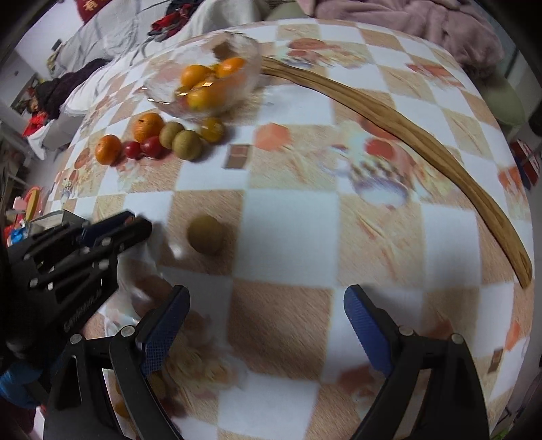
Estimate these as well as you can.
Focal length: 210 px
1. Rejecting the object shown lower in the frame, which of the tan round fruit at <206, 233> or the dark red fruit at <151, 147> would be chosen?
the dark red fruit
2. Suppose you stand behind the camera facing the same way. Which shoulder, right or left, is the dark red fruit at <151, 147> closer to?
left
